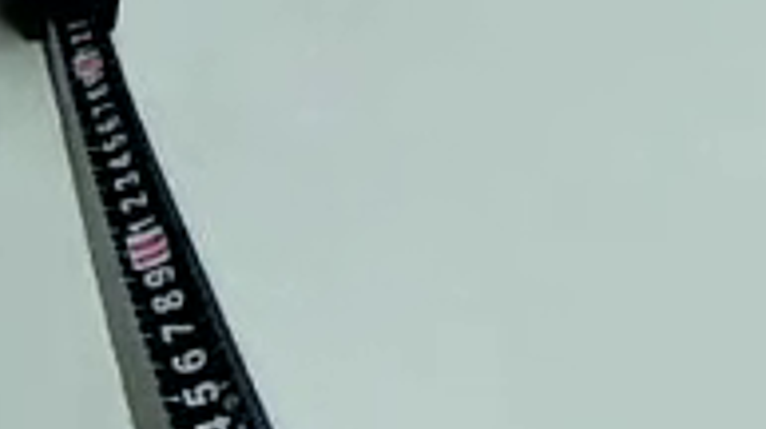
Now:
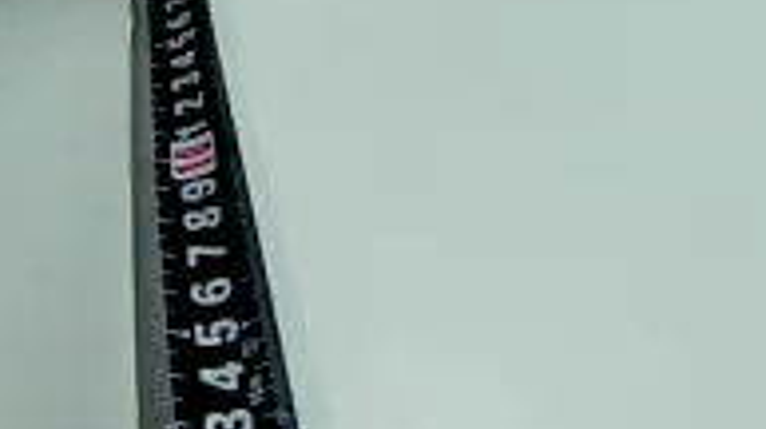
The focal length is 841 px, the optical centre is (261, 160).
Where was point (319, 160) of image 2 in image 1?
[251, 218]
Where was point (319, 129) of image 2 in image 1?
[246, 191]
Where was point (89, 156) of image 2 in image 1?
[52, 233]
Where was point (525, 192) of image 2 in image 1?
[427, 228]
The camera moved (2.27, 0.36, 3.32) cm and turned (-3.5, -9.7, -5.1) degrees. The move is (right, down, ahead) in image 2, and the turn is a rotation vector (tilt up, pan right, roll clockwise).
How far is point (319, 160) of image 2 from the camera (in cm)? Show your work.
Match in image 1: (251, 218)
Lens distortion: small
Corrected for the turn = (251, 218) rotated by (3.5, 9.7, 5.1) degrees = (391, 172)
Shift in x = 391 - 319 = 72 px
Pixels from centre = 391 - 261 = 130 px
Depth = (focal length · move right - pixels from centre · move ahead) / shift = (841 · 2.27 - 130 · 3.32) / 72 = (1909.07 - 431.6) / 72 = 1477.47 / 72 = 20.5 cm
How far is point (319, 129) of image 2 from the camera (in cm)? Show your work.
Match in image 1: (246, 191)
Lens distortion: small
Corrected for the turn = (246, 191) rotated by (3.5, 9.7, 5.1) degrees = (389, 145)
Shift in x = 389 - 319 = 70 px
Pixels from centre = 389 - 261 = 128 px
Depth = (focal length · move right - pixels from centre · move ahead) / shift = (841 · 2.27 - 128 · 3.32) / 70 = (1909.07 - 424.96) / 70 = 1484.11 / 70 = 21.2 cm
